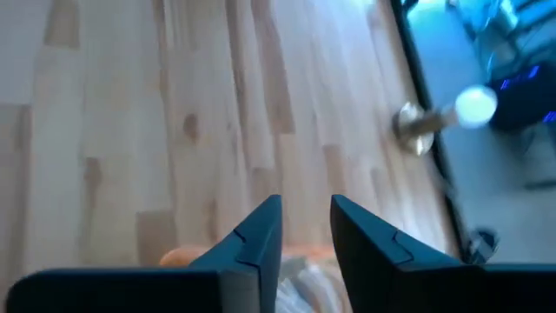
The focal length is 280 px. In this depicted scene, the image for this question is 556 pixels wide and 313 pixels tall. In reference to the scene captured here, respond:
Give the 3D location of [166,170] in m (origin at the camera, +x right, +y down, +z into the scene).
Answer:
(-0.137, 0.017, 0.327)

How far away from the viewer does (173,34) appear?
0.372m

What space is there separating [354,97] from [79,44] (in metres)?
0.411

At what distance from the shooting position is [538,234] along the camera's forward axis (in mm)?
2477

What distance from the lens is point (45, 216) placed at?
265 mm

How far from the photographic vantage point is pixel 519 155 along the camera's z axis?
2.644 metres

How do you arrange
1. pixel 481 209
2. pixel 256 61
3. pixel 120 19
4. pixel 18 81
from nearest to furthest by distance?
pixel 18 81 < pixel 120 19 < pixel 256 61 < pixel 481 209

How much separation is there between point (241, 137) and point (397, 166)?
30.5cm

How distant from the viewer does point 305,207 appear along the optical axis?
405 millimetres

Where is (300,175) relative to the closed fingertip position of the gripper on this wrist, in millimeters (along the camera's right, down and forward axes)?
(13, 9, 305)

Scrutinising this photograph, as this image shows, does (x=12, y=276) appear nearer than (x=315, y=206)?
Yes

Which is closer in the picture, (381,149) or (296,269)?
(296,269)

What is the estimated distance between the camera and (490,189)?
228.8cm

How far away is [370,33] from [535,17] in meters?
3.427

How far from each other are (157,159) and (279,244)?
0.905ft

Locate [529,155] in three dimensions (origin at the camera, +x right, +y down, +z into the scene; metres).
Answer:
(2.288, -0.011, 2.594)

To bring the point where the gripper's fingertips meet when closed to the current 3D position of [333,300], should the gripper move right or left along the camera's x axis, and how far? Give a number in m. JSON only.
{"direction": "right", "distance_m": 0.046}

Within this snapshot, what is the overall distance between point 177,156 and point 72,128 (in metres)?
0.109

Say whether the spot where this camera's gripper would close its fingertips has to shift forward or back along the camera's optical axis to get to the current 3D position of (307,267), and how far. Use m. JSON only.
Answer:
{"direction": "forward", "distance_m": 0.204}

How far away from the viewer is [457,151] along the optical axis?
218.6cm

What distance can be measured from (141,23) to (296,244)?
354 mm

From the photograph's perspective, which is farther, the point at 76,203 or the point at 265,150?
the point at 265,150

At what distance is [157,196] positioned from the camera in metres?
0.316

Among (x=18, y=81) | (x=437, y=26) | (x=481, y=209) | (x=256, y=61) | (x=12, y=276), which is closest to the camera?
(x=12, y=276)

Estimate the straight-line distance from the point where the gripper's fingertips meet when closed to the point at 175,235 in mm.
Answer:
255

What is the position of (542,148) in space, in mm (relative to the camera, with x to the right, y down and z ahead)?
(2353, -74, 2535)

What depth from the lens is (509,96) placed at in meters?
2.466
